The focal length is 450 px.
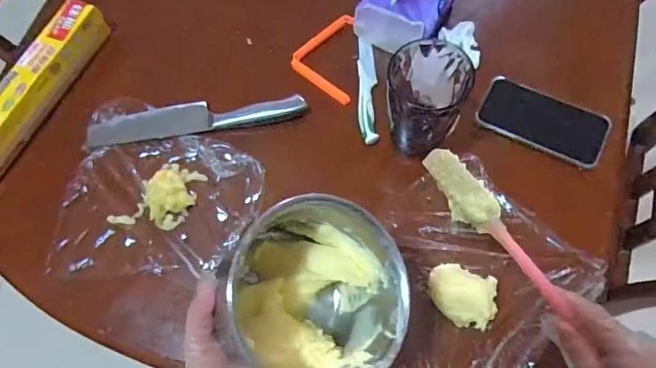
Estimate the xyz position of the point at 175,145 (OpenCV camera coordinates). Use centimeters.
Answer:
(-19.8, -4.9, 57.9)

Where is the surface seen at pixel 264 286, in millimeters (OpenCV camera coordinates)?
(-50, 81, 353)

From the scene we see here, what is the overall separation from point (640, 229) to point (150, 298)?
804 mm

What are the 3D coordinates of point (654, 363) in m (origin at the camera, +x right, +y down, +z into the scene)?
(0.240, 0.132, 0.328)

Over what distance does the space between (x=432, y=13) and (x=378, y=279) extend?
1.254ft

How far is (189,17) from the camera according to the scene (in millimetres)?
670

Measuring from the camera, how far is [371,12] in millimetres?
575

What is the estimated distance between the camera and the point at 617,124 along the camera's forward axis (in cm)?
55.7

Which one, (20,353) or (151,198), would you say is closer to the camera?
(151,198)

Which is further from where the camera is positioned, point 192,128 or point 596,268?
point 192,128

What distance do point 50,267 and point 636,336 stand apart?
0.59 meters

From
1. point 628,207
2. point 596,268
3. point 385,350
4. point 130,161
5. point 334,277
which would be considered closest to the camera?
point 385,350

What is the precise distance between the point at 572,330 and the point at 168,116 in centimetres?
50.5

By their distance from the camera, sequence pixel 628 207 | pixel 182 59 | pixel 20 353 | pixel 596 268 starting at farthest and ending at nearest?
pixel 20 353 > pixel 628 207 > pixel 182 59 > pixel 596 268

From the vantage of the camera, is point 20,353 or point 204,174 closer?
point 204,174

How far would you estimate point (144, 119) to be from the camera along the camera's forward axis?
1.868 ft

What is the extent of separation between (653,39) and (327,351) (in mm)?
1535

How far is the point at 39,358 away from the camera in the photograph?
1431mm

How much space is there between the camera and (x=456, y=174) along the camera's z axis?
387mm

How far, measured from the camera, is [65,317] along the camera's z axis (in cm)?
50.5

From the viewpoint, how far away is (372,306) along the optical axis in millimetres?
361

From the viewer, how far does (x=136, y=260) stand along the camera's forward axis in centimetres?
52.8

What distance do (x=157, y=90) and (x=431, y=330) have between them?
49.9 cm
